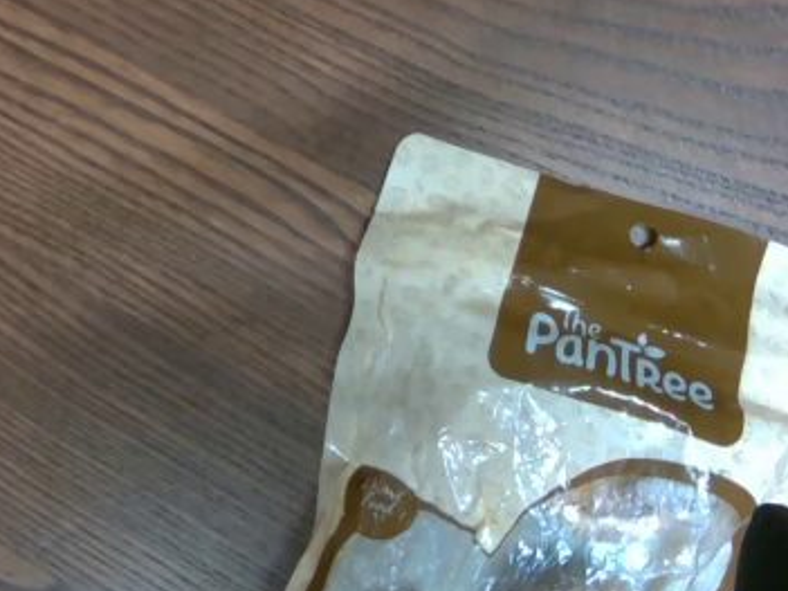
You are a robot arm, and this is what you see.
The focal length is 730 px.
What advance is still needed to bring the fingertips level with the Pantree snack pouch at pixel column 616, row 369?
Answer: 98 millimetres
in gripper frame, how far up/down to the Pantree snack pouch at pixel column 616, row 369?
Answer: down 35 millimetres
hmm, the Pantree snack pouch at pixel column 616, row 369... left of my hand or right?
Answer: right
